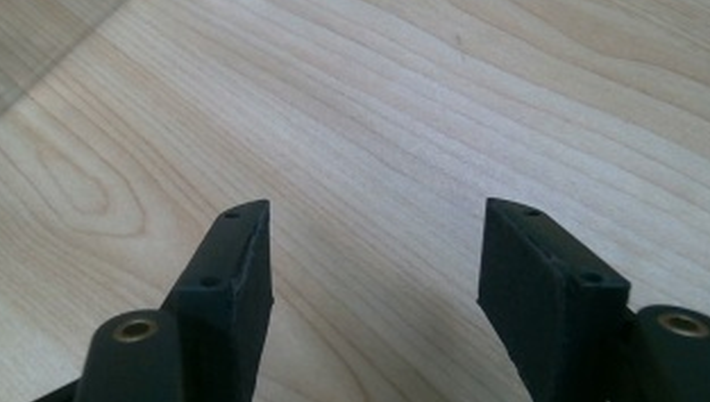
nearest to cam (point (x=559, y=337)|point (x=87, y=266)): point (x=559, y=337)
depth of point (x=697, y=51): 15.1 centimeters
far object point (x=343, y=98) vs point (x=123, y=303): point (x=343, y=98)
Euclidean point (x=559, y=337)–point (x=87, y=266): 11.8 centimeters
estimated depth of point (x=649, y=137): 14.2 centimeters
sensor-to-point (x=184, y=48) distance: 15.6 centimeters
